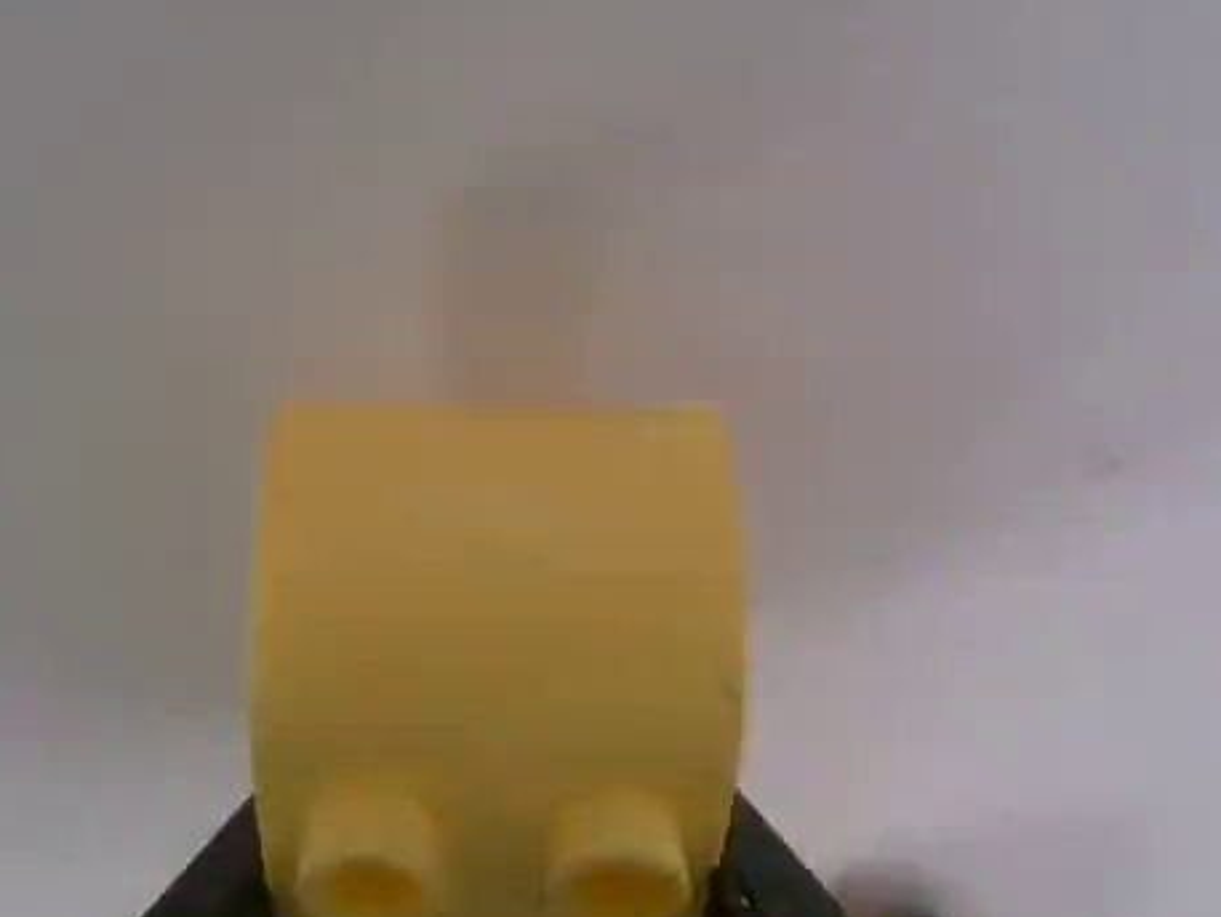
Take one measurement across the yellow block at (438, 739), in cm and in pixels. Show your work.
True size ≈ 3.1 cm
Endpoints: (253, 738), (739, 743)
Apparent size = sqrt((739 - 253)^2 + (743 - 738)^2) = 486 px
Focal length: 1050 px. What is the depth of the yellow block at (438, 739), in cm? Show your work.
Depth = focal length * true size / apparent size = 1050 * 3.1 / 486 = 6.7 cm
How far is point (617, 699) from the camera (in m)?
0.07
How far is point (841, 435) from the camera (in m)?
0.10
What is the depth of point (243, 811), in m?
0.08
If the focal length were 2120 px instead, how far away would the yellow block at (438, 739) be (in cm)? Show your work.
Depth = focal length * true size / apparent size = 2120 * 3.1 / 486 = 13.5 cm
